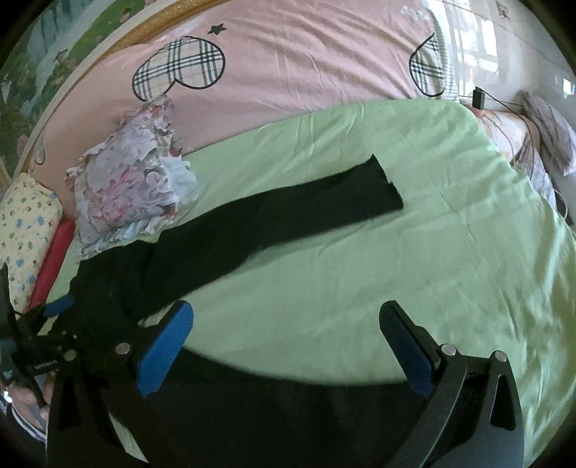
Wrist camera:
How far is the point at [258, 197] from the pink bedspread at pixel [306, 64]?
Straight line: 30.7 centimeters.

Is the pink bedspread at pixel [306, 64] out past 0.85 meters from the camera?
Nope

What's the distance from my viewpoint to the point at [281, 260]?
The point at [281, 260] sits about 24.3 centimeters away.

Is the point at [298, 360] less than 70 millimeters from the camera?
Nope

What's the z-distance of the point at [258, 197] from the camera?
Close to 31.1 centimeters.

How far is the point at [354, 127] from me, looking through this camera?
35.7 centimeters from the camera.

